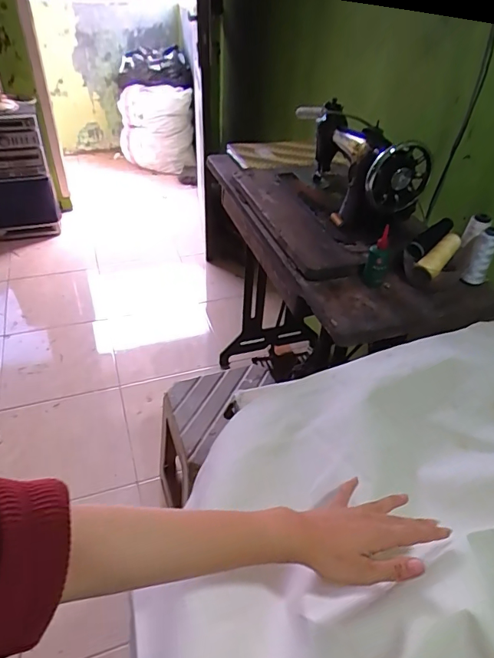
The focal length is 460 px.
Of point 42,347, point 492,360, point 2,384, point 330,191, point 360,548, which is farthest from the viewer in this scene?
point 42,347

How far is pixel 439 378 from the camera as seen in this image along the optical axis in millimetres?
676

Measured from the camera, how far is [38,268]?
215.8 centimetres

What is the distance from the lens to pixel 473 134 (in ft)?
2.967

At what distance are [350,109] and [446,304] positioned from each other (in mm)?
558

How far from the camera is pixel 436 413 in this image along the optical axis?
63.2 cm

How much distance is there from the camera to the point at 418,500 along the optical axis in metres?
0.550

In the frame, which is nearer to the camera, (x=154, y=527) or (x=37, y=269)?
(x=154, y=527)

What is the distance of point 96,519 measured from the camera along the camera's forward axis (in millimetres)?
329

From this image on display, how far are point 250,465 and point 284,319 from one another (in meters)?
1.097

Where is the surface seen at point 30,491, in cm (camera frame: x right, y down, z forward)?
(-14.4, 10.7, 30.2)

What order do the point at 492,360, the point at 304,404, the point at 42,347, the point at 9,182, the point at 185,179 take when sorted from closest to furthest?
the point at 304,404 → the point at 492,360 → the point at 42,347 → the point at 9,182 → the point at 185,179

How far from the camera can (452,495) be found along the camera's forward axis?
546 mm

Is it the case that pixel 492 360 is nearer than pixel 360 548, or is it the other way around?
pixel 360 548

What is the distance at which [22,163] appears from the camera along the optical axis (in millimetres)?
2091

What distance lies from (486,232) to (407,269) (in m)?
0.149

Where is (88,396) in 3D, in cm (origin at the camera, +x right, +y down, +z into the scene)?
(-53.9, 22.9, 155.3)

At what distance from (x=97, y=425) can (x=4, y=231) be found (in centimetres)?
130.2

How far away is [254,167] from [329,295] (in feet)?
1.824

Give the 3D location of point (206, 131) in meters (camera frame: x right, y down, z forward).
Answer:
(-0.147, -0.722, 1.667)

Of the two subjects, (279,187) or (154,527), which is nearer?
(154,527)

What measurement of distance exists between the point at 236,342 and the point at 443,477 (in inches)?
44.08

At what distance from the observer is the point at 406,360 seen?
2.296ft
